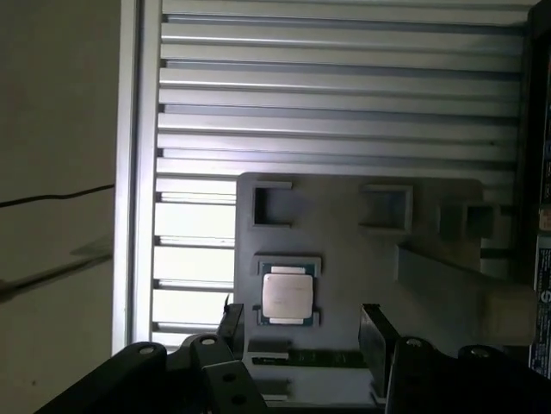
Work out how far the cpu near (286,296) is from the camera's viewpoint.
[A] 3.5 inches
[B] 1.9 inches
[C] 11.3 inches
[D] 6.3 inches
C
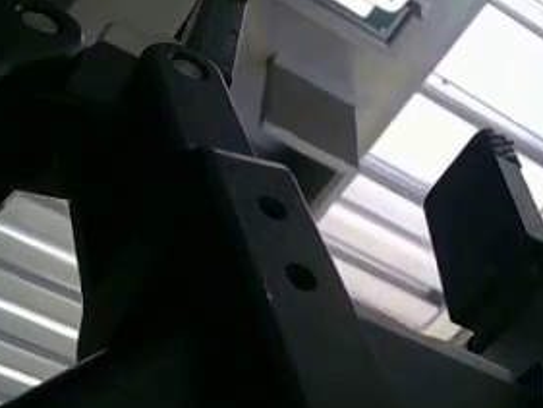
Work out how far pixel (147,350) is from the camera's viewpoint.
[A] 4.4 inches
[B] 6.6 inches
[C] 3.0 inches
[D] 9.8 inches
C
